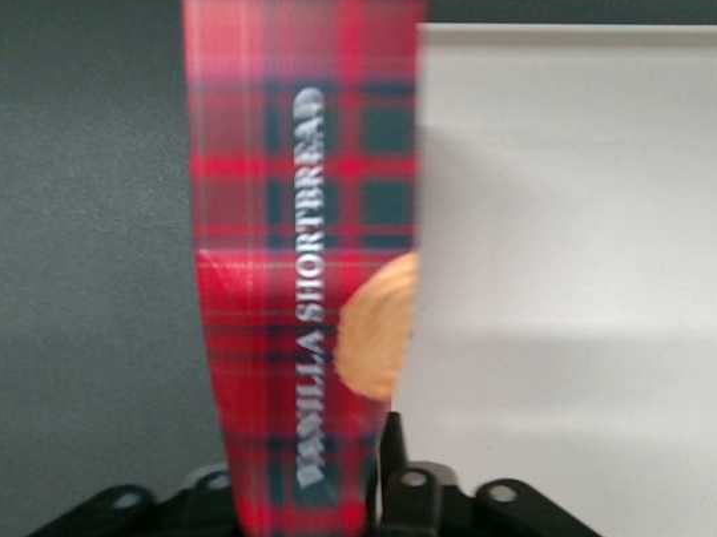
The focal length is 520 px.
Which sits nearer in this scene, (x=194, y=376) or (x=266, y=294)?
(x=266, y=294)

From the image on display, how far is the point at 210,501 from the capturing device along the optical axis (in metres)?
0.11

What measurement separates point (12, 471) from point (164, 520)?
0.14 metres

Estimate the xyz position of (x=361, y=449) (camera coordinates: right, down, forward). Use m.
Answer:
(0.001, 0.034, 0.095)

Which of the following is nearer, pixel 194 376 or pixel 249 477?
pixel 249 477

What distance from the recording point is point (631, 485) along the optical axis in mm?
225

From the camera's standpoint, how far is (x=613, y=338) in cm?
22.6

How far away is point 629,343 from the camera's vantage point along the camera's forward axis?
0.23m

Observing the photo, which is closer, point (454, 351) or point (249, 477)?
point (249, 477)

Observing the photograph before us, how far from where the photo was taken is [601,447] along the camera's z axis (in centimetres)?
22.5

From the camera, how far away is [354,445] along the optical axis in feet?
0.31

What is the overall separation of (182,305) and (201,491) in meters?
0.12

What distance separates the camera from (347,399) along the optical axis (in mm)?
93

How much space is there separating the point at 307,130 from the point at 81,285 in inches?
6.71

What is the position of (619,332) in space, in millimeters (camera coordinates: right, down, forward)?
(115, 28, 226)

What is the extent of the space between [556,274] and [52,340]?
215 mm

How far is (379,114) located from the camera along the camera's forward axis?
84mm

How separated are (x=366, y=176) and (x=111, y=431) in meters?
0.18

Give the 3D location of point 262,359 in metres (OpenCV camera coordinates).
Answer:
(-0.017, 0.016, 0.091)

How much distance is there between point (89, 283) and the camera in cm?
21.4

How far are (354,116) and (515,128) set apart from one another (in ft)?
0.53
